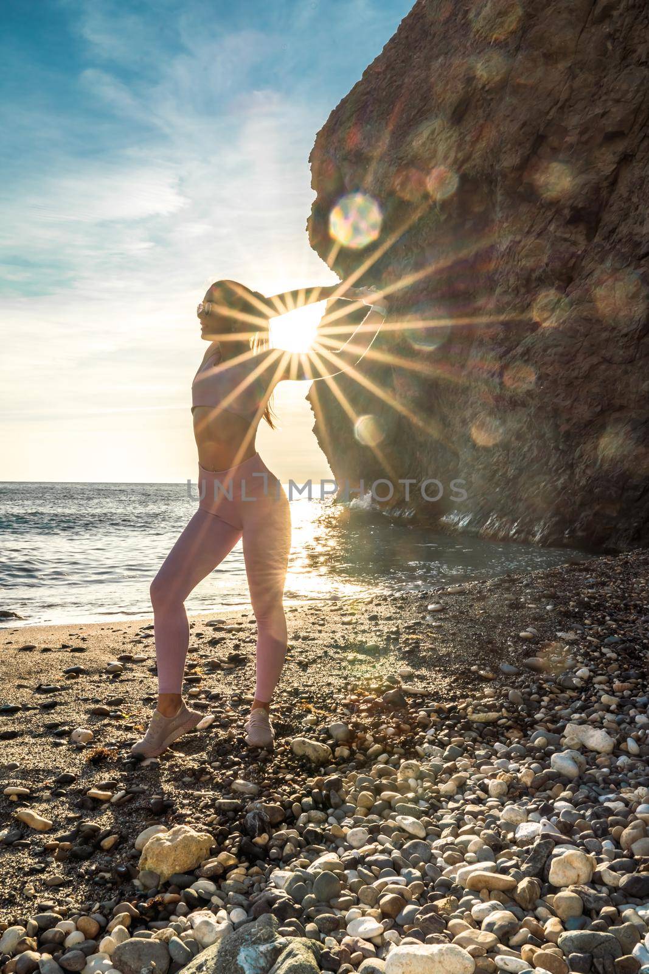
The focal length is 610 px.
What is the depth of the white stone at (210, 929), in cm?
204.5
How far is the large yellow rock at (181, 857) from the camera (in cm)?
240.8
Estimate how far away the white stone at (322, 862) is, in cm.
234.6
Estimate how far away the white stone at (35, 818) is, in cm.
268.8
